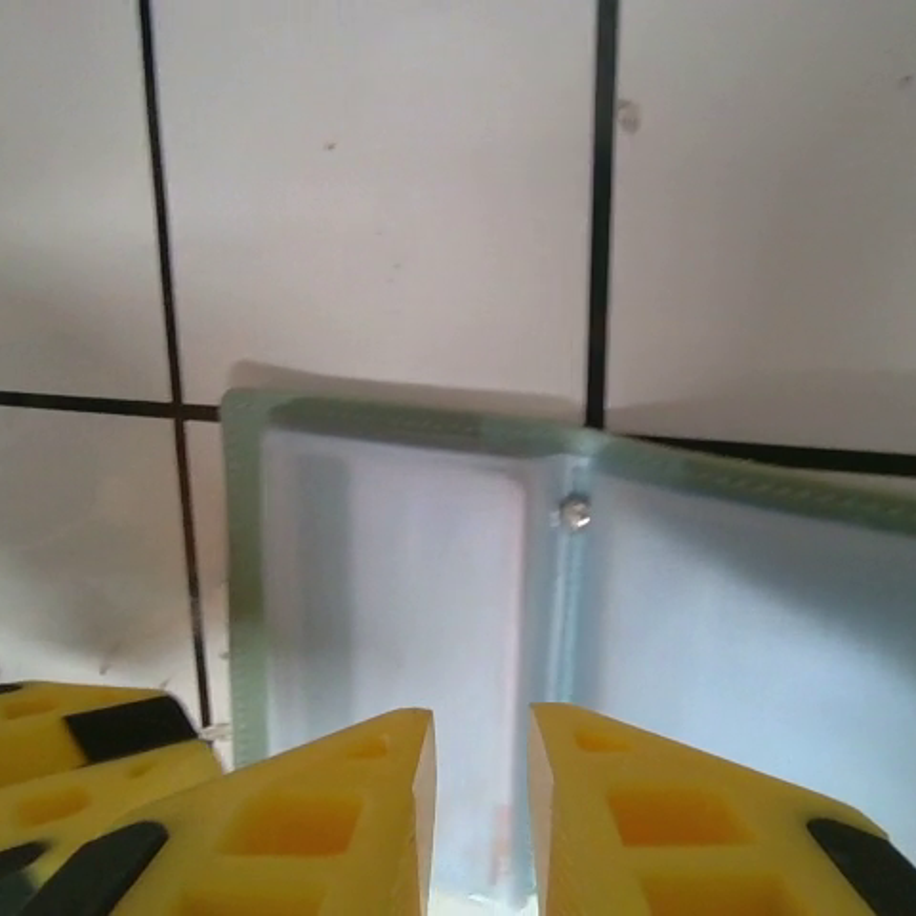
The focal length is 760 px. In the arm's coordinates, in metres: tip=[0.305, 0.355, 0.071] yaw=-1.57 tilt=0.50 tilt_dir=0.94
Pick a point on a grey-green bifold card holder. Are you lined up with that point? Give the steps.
Grey-green bifold card holder: at (867, 647)
Spot straight below the gripper: (597, 599)
Offset right in the picture ≈ 0.046 m
Offset up in the picture ≈ -0.003 m
Picture right, in the arm's axes = (cos(yaw), sin(yaw)) = (cos(-1.57), sin(-1.57)) = (0.001, -1.000)
Picture up, in the arm's axes = (-sin(yaw), cos(yaw)) = (1.000, 0.001)
Move = offset right × picture right + offset up × picture up = 0.046 × (0.001, -1.000) + (-0.003) × (1.000, 0.001) = (-0.003, -0.046) m
Goal = tip + move = (0.305, 0.355) + (-0.003, -0.046) = (0.302, 0.309) m
Length of the move = √((-0.003)² + (-0.046)²) = 0.046 m
Lined up (within 0.02 m)? 0.046 ≥ 0.02, so no
